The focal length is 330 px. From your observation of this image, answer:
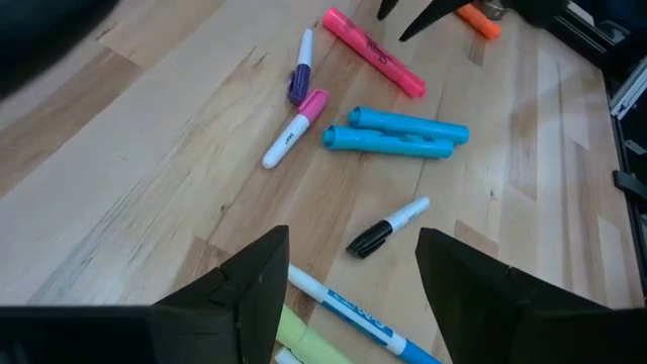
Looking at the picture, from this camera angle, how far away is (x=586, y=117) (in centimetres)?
45.5

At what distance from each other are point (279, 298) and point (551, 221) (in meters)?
0.34

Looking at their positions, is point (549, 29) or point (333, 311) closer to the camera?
point (333, 311)

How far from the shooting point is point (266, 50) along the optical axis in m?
0.28

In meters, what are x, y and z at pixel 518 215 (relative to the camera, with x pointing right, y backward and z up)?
(0.184, -0.311, -0.030)

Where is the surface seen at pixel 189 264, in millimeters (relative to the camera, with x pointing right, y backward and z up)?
(-78, -186, -45)

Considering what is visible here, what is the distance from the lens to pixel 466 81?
37.6 cm

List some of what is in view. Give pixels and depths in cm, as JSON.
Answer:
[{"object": "purple-capped white marker", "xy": [299, 82], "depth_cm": 26.4}, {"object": "black-capped white marker", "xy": [389, 224], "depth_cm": 23.5}]

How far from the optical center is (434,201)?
27.8 cm

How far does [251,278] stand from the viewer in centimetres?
6.9

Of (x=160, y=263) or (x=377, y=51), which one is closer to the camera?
(x=160, y=263)

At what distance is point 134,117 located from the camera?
210mm

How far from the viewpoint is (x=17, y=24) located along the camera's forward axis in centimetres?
20.7

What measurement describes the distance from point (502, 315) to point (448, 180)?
24.4 centimetres

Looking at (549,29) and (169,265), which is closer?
(169,265)

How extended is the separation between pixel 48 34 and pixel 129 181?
0.12 m

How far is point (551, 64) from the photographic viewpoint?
0.49 m

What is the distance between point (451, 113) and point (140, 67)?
11.16 inches
